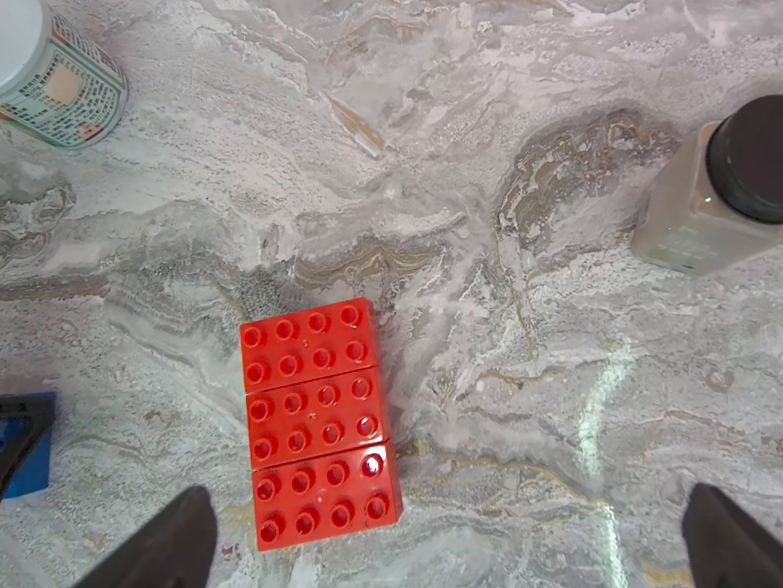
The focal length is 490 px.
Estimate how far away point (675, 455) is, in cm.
25.0
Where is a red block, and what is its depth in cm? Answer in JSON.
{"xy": [307, 420], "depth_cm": 22.9}
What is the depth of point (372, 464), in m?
0.222
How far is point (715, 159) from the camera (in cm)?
18.1
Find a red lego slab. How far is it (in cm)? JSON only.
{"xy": [322, 498], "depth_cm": 22.0}
